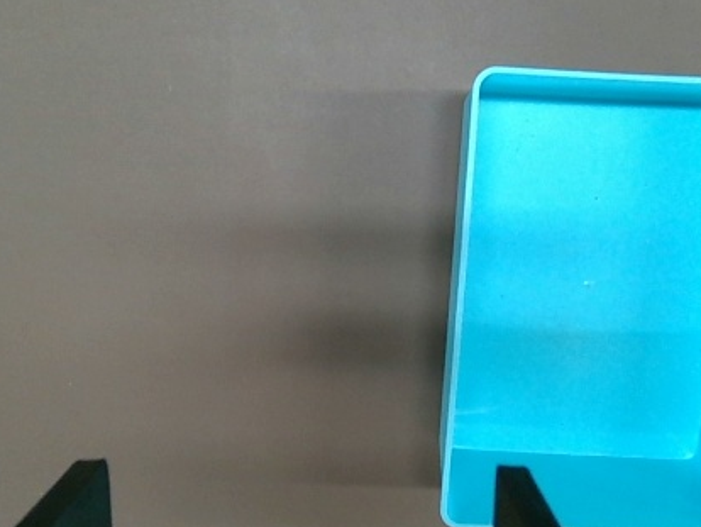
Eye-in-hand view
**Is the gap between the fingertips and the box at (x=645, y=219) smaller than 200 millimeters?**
no

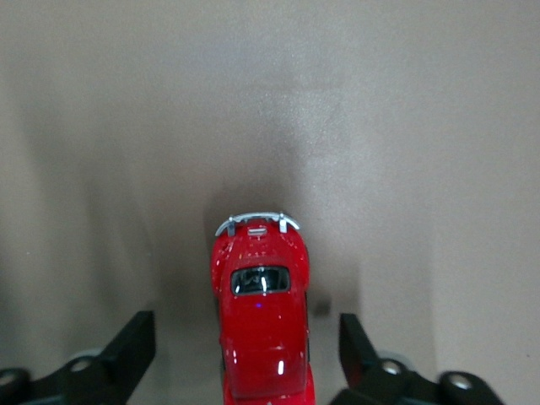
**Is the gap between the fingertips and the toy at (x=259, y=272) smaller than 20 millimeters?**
no

